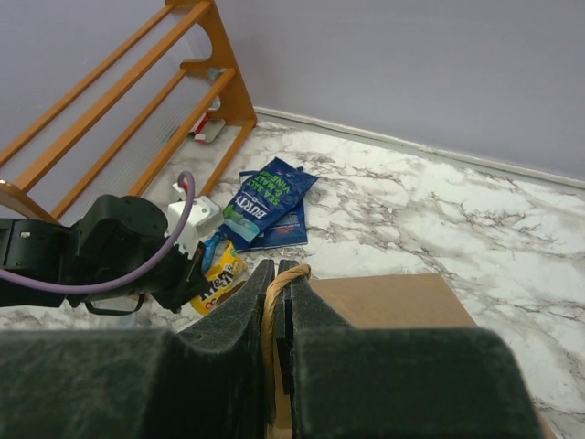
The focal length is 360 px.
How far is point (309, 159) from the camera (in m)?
0.76
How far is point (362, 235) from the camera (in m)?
0.62
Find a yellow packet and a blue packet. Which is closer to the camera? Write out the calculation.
Yellow packet: pixel (222, 274), depth ≈ 57.7 cm
Blue packet: pixel (275, 189), depth ≈ 67.0 cm
Compare the depths: 57.7 < 67.0
Closer to the camera: yellow packet
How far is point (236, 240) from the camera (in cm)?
64.4
